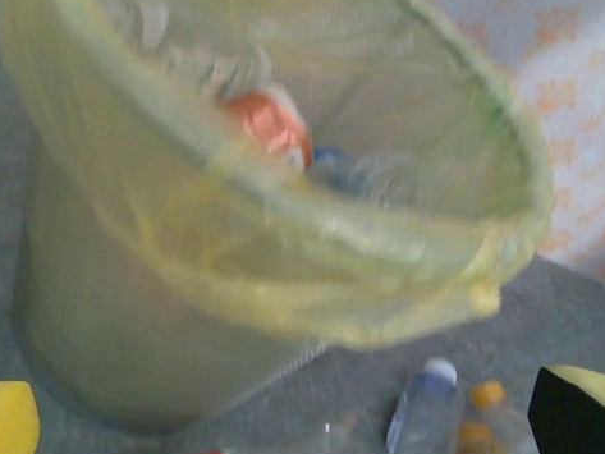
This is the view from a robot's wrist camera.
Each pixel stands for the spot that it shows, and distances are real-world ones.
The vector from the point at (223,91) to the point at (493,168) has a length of 6 inches.
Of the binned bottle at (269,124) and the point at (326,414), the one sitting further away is the point at (326,414).
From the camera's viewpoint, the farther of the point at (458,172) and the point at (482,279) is the point at (458,172).
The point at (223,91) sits 12 inches from the camera.
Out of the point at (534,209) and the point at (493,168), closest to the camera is the point at (534,209).
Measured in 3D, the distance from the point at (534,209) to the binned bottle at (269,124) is 6 inches.
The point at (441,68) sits 13 inches from the camera.
